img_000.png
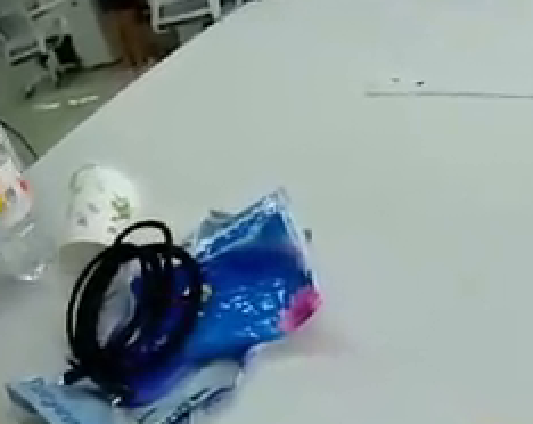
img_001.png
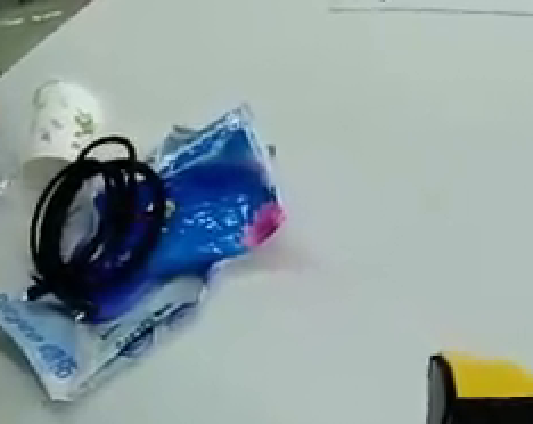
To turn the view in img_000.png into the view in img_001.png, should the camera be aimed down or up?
Down
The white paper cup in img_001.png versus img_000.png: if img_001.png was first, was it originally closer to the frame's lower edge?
No
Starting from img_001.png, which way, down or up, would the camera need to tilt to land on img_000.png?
Up
